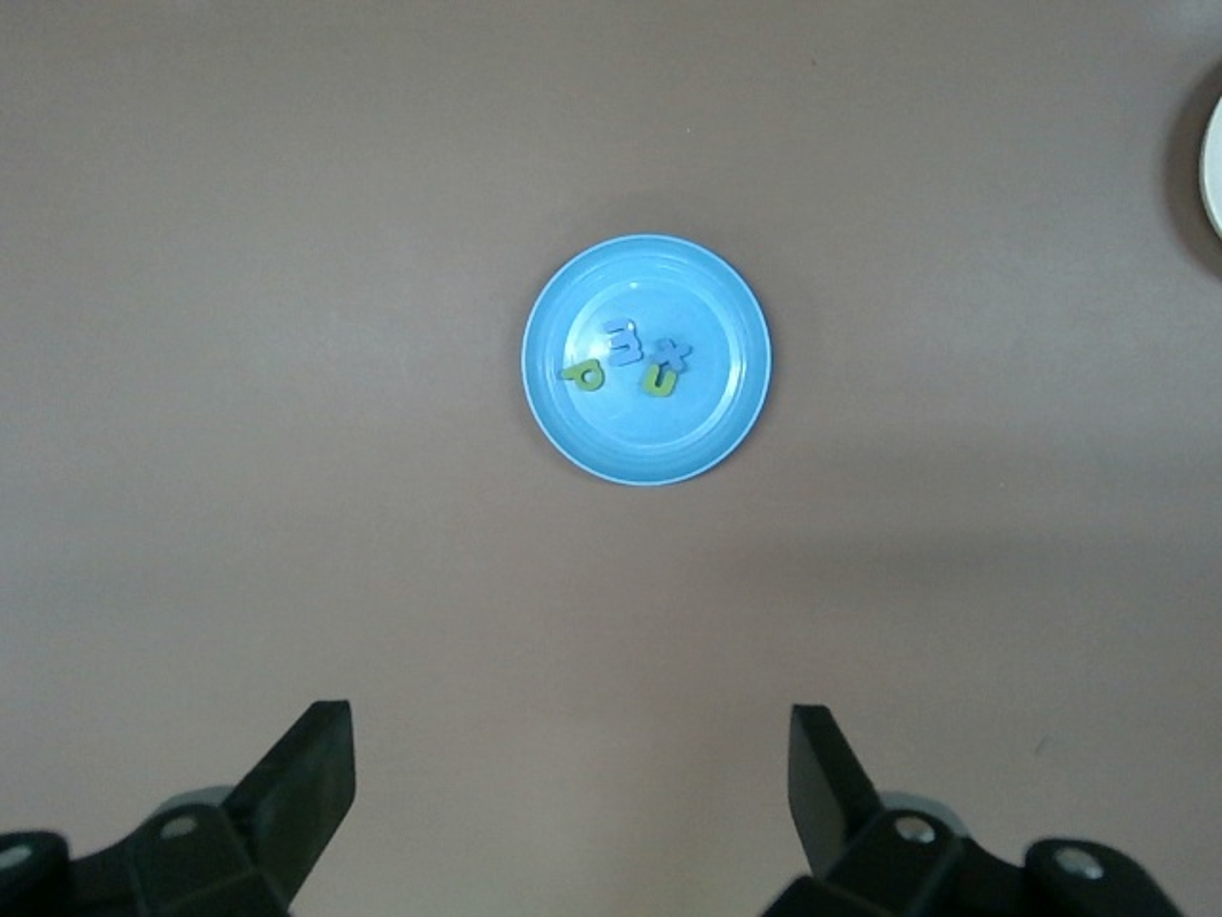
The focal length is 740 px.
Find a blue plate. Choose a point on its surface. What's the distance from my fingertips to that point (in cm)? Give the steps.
Where the fingertips would meet: pixel (570, 746), depth ≈ 16.4 cm
Blue plate: pixel (573, 432), depth ≈ 61.6 cm
Ahead = object depth - fingertip depth = 61.6 - 16.4 = 45.2 cm
Right of the fingertips ≈ -2.6 cm
Down from the fingertips ≈ -9.0 cm
Total distance = sqrt(ahead^2 + right^2 + down^2) = sqrt(45.2^2 + (-2.6)^2 + (-9.0)^2) = 46.2 cm
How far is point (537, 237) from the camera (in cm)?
61.1
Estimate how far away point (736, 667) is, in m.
0.642
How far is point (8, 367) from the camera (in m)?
0.645
